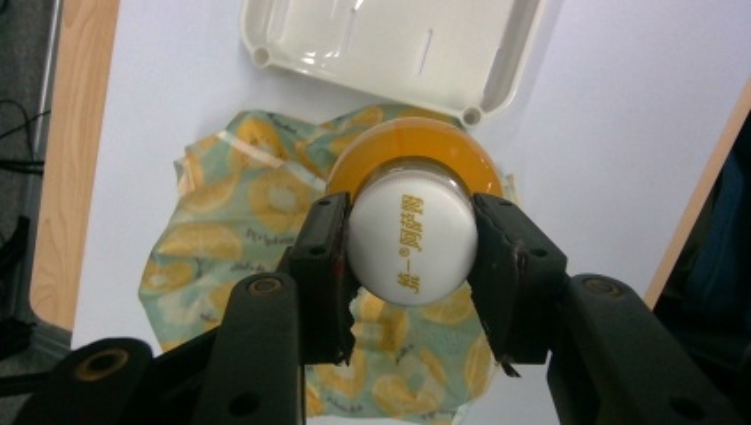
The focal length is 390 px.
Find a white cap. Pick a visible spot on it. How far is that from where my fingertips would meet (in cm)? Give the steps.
Where the fingertips would meet: at (408, 238), depth ≈ 11.4 cm
White cap: at (413, 231), depth ≈ 9.2 cm
Forward = object depth - fingertip depth = 9.2 - 11.4 = -2.2 cm
Right of the fingertips ≈ -0.1 cm
Down from the fingertips ≈ -0.3 cm
Distance = √(forward² + right² + down²) = √((-2.2)² + (-0.1)² + (-0.3)²) = 2.2 cm
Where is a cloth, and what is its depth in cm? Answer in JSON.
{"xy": [254, 170], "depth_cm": 26.0}
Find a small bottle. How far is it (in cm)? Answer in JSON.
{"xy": [413, 169], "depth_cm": 9.5}
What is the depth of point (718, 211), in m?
0.349
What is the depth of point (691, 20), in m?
0.272
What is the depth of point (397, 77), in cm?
30.5
